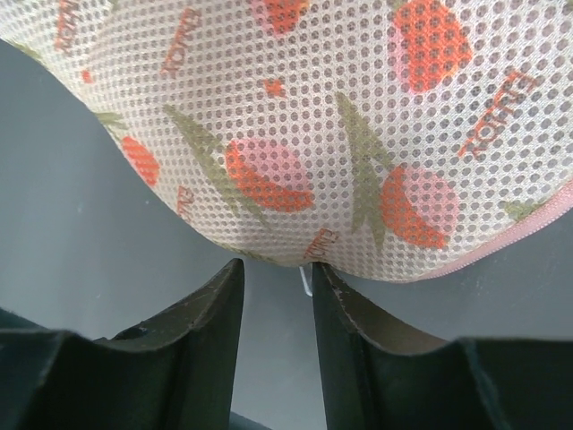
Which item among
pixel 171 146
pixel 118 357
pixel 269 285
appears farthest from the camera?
pixel 269 285

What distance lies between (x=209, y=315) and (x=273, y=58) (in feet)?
0.244

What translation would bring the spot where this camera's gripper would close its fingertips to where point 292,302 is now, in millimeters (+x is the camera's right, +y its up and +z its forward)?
(6, -19, 12)

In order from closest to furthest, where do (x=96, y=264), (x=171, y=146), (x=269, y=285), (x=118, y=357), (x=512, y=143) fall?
(x=118, y=357)
(x=512, y=143)
(x=171, y=146)
(x=269, y=285)
(x=96, y=264)

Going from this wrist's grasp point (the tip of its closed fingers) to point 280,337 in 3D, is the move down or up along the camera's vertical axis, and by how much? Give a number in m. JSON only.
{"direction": "down", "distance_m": 0.036}

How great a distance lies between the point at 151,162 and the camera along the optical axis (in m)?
0.126

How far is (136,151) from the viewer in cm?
12.7

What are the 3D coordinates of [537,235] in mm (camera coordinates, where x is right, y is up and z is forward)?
(95, -7, 132)

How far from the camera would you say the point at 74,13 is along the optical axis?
11.5cm

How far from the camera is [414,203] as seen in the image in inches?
4.20

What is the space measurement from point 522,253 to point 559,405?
125 millimetres

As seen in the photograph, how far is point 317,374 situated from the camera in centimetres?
16.5

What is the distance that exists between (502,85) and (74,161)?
0.186m

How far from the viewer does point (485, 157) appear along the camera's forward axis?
0.317 feet

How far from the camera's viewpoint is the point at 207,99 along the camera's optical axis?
4.37 inches

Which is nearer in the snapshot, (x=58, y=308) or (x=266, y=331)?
(x=266, y=331)

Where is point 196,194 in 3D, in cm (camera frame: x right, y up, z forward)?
(-3.1, 0.8, 12.3)

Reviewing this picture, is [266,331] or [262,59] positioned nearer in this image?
[262,59]

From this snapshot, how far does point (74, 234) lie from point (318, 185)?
0.145 m

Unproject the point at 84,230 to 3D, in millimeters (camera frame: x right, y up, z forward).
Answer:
(-106, -7, 183)

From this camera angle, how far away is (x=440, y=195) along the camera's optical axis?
104 mm

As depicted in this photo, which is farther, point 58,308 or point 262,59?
point 58,308

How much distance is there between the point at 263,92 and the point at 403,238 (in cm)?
6.3

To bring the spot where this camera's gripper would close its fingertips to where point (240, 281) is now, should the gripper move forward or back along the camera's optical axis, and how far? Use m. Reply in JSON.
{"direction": "back", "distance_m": 0.022}

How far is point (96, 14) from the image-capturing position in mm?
114

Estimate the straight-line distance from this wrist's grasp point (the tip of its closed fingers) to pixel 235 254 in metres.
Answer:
0.025
